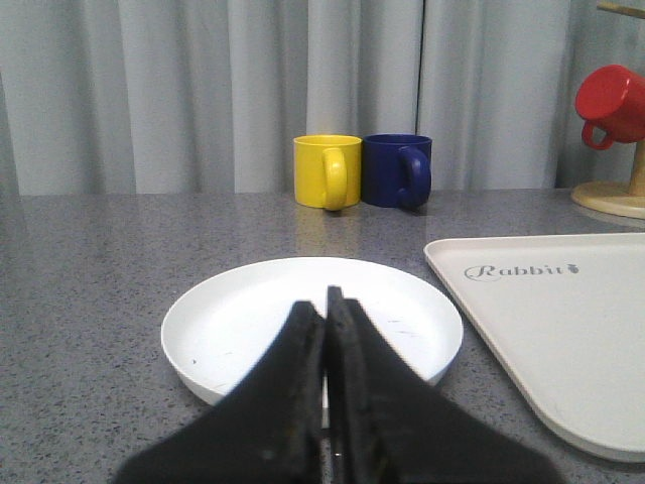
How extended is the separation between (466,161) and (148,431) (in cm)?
57.4

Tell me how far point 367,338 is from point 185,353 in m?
0.231

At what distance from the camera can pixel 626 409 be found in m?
0.254

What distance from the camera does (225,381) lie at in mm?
275

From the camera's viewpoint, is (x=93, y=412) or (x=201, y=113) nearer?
(x=93, y=412)

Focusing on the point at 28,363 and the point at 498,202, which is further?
the point at 498,202

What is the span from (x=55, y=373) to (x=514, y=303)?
307mm

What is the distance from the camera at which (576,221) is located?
562 mm

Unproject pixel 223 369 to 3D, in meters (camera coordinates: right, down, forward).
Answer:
(-0.058, 0.087, 0.287)

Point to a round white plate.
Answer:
(252,313)

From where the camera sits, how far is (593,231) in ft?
1.726

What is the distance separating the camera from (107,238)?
0.512 meters

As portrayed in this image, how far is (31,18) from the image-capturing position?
621 millimetres

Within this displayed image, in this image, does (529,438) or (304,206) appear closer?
(529,438)

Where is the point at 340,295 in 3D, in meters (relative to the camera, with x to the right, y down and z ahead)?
(0.004, 0.019, 0.123)

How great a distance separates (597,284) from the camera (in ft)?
1.293

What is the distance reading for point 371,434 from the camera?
0.066 metres

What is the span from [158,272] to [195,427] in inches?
15.14
